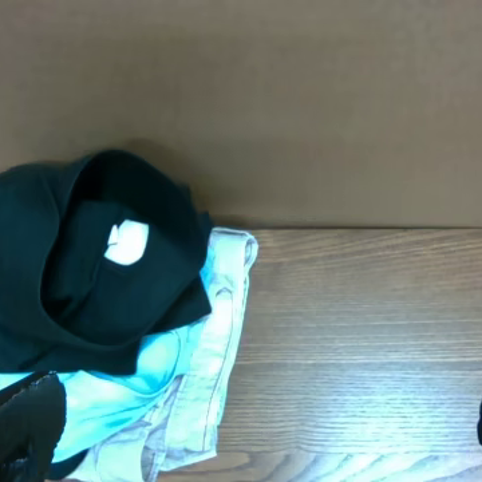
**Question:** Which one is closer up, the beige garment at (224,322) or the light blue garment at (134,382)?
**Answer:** light blue garment

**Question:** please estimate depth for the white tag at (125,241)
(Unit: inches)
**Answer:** 11.7

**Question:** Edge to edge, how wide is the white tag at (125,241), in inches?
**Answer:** 1.1

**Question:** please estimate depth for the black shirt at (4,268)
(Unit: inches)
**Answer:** 10.6

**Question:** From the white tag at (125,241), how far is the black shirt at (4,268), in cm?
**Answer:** 7.4

